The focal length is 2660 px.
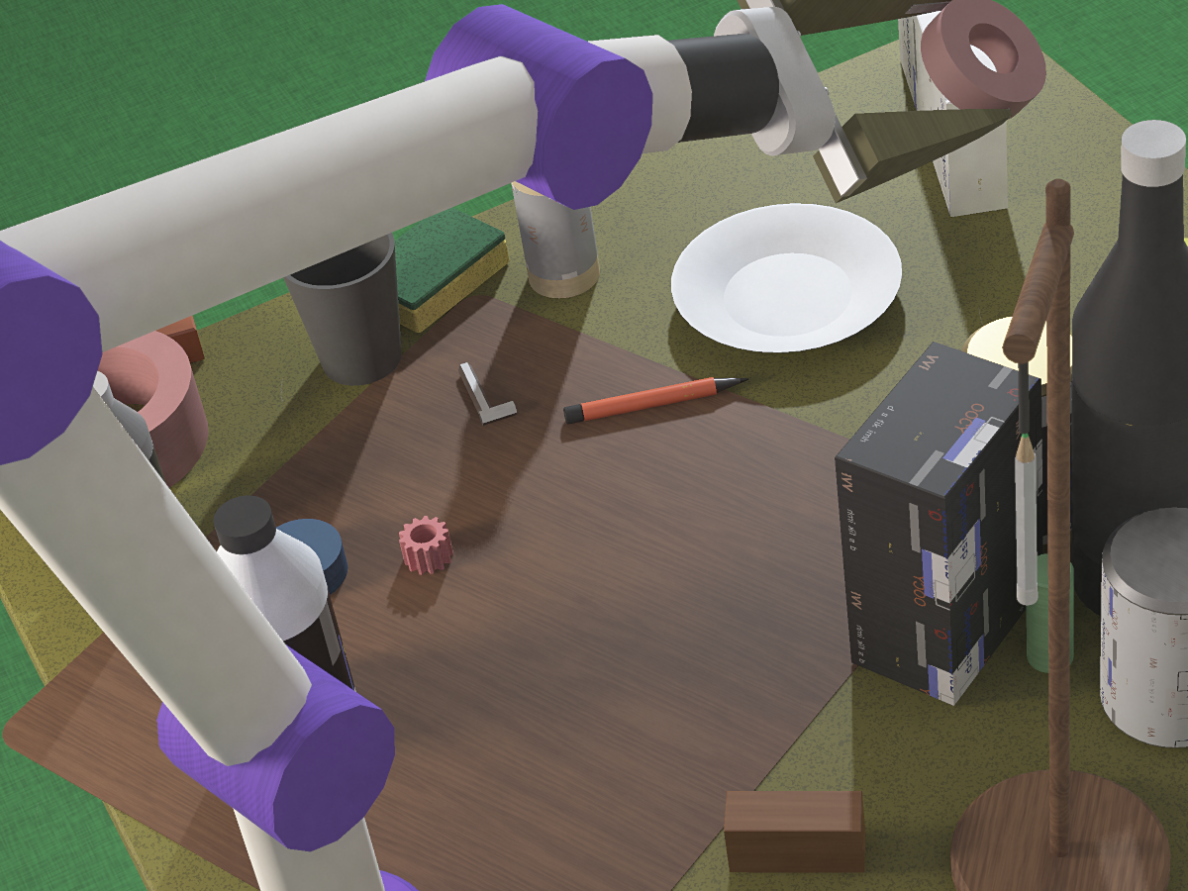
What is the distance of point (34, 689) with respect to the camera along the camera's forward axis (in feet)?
9.261

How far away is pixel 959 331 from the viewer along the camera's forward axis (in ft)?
5.367

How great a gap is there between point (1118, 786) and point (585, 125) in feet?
1.441

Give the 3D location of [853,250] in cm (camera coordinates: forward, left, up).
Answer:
(168.8, -16.5, 12.3)

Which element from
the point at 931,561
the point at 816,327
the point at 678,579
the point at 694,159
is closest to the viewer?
the point at 931,561

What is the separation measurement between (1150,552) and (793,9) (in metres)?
0.327

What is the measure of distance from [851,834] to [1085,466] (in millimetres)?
232

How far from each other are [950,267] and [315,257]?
676mm

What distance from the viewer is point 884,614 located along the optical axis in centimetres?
140.2

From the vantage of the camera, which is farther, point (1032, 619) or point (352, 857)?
point (1032, 619)

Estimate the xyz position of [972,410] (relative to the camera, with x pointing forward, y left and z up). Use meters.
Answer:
(1.354, -0.193, 0.018)

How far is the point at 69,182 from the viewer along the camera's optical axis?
3.482 metres

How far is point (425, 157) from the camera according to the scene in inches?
44.71

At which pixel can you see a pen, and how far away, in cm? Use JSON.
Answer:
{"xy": [647, 399], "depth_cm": 161.1}

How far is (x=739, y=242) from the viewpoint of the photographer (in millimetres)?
1706

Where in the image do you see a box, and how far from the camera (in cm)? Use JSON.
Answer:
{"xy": [936, 521], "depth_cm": 132.7}

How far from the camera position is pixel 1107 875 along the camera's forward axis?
4.297 feet

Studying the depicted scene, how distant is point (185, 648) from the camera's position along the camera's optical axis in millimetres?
1094

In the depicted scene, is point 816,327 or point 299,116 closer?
point 816,327
